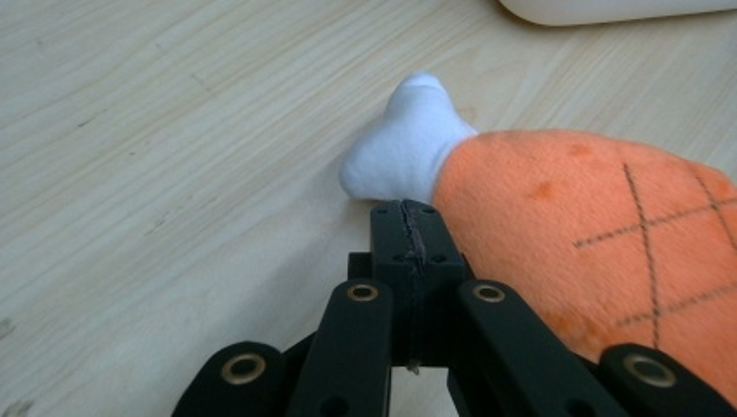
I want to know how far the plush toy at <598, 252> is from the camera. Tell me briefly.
Depth: 10.5 cm.
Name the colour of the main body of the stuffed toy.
Orange
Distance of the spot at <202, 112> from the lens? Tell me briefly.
Maybe 16.2 cm.
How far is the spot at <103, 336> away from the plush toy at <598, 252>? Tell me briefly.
Looks like 15.8 cm.
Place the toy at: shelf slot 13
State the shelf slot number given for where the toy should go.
Slot 13
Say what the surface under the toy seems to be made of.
Wood or wood laminate
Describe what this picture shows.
A black two-fingered gripper is positioned over a pale wood-grain surface beside a stuffed toy with crossing dark lines, with part of a white object at the top edge.
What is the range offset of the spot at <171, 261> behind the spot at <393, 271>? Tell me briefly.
About 5.8 cm further away.
